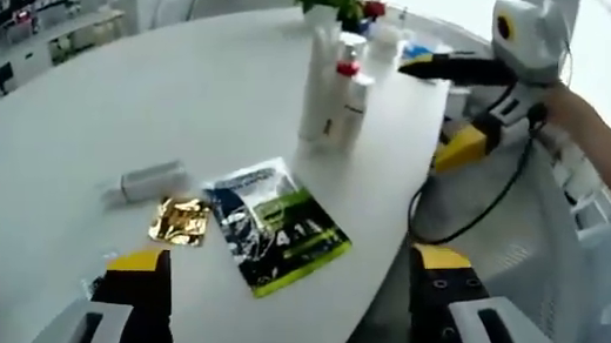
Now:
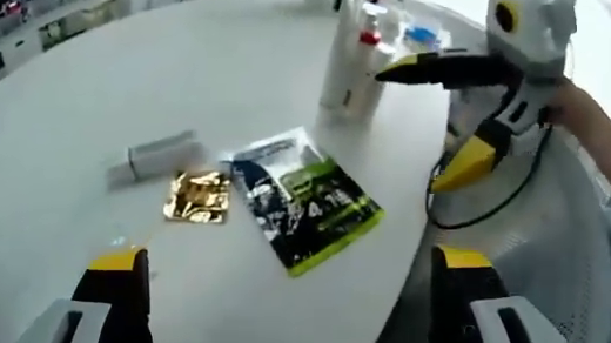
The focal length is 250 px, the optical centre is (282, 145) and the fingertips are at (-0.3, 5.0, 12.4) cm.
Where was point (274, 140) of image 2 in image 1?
[254, 169]
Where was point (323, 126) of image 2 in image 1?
[302, 157]
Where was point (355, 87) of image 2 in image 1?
[335, 117]
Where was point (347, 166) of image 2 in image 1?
[320, 196]
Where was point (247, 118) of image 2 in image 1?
[231, 147]
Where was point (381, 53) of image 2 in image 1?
[359, 85]
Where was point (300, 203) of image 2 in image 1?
[270, 231]
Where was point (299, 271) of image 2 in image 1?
[262, 293]
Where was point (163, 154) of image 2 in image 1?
[152, 181]
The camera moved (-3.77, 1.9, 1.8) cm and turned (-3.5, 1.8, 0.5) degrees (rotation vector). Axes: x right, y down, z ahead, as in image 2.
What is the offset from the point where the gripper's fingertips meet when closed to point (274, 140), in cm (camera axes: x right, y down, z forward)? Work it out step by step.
In image 1: (254, 169)
Lens distortion: small
With the camera's turn undone = (254, 169) rotated by (3.5, -1.8, -0.5) degrees = (246, 154)
Shift in x = 246 − 274 = -28 px
Pixels from centre = 246 − 282 = -36 px
Depth = (focal length × move right − pixels from centre × move ahead) / shift = (250 × (-3.77) − (-36) × 1.8) / (-28) = (-942.5 − (-64.8)) / (-28) = -877.7 / (-28) = 31.3 cm
Right of the camera = (x − centre x) × depth / focal length = (274 − 282) × 31.3 / 250 = -1.0 cm
Down from the camera = (y − centre y) × depth / focal length = (140 − 145) × 31.3 / 250 = -0.6 cm
From the fingertips = (right, down, depth) − fingertips = (-1.0, -0.6, 31.3) − (-0.3, 5.0, 12.4) = (-0.7, -5.6, 18.9) cm
Between the fingers? no
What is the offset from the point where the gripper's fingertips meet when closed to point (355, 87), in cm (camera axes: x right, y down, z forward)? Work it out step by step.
In image 1: (335, 117)
Lens distortion: too large to triangulate
Depth ≈ 32.4 cm
Right of the camera ≈ 10.0 cm
Down from the camera ≈ -7.9 cm
From the fingertips = (right, down, depth) − fingertips = (10.0, -7.9, 32.4) − (-0.3, 5.0, 12.4) = (10.3, -12.9, 20.0) cm
Between the fingers? no
